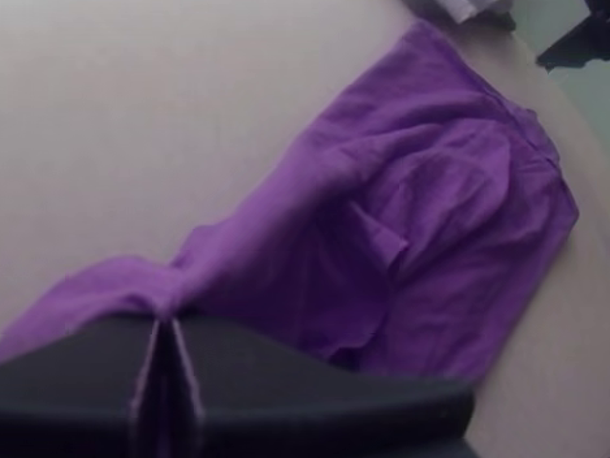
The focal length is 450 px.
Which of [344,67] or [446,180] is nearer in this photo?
[446,180]

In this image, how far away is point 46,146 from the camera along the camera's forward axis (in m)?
0.229

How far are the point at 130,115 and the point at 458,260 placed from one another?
0.260 meters

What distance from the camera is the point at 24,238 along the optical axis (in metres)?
0.202

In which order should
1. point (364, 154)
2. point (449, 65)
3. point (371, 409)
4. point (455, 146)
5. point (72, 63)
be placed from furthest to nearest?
point (449, 65) > point (455, 146) > point (364, 154) > point (72, 63) > point (371, 409)

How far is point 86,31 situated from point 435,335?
0.331 metres

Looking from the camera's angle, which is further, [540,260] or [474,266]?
[540,260]

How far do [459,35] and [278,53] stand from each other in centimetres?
35.9

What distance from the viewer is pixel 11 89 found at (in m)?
0.230

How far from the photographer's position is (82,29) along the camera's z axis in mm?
277

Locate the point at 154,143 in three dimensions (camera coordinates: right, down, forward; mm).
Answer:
(-93, -54, 266)

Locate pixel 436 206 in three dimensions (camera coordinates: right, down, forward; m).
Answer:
(0.100, -0.015, 0.330)

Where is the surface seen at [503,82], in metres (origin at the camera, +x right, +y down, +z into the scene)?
(0.304, -0.196, 0.587)

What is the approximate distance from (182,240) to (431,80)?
332 millimetres

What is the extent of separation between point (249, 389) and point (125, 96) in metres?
0.269

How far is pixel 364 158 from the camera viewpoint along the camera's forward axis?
0.319 m

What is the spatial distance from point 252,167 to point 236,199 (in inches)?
1.20

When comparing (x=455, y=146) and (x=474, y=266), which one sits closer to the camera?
(x=474, y=266)

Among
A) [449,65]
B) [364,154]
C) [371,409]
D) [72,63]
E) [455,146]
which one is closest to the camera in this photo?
[371,409]

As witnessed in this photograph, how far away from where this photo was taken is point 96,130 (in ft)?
0.818

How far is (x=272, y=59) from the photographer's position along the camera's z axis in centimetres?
35.6

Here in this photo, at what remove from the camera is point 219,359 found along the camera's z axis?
0.208 feet

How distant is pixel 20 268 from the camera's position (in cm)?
19.5
